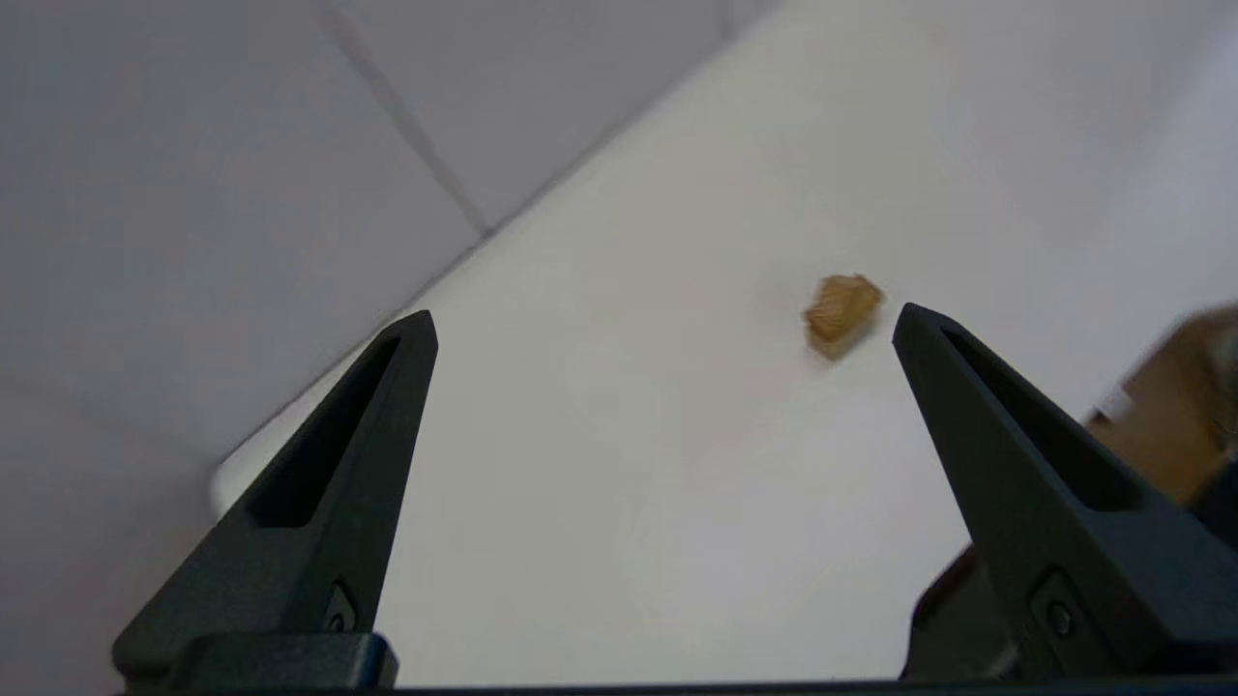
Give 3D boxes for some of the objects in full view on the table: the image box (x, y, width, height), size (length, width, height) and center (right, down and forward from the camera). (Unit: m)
small brown wooden block: [804, 275, 80, 85]; [0.064, 0.045, 0.050]; [0.188, -0.024, 0.535] m

